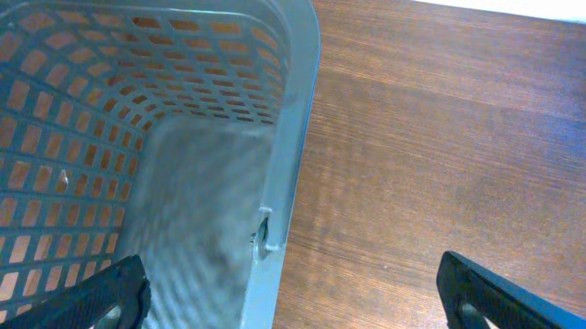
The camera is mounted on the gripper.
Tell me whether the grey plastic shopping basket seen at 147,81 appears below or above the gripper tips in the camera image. Above.
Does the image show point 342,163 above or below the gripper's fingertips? Above.
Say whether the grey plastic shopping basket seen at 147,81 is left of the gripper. Yes.
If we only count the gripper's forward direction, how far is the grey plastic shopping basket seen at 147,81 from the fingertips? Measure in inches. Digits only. 11.1
